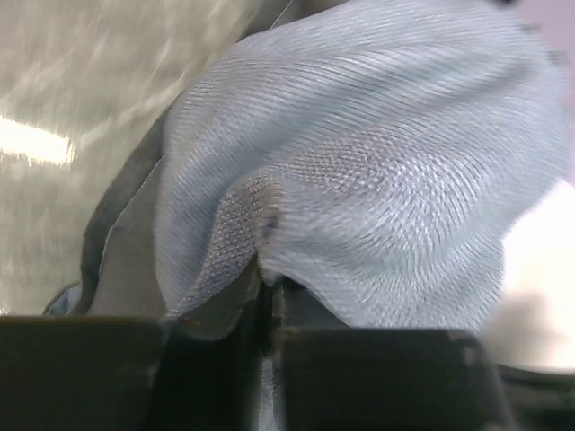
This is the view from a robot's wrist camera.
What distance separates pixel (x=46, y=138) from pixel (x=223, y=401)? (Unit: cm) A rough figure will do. Around 24 cm
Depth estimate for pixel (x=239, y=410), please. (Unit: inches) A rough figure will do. Around 3 in
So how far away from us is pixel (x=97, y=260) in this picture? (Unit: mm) Around 249 mm
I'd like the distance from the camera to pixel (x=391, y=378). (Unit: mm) Around 31 mm
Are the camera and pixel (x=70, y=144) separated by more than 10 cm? Yes
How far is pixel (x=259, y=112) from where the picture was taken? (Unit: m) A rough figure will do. Around 0.13 m
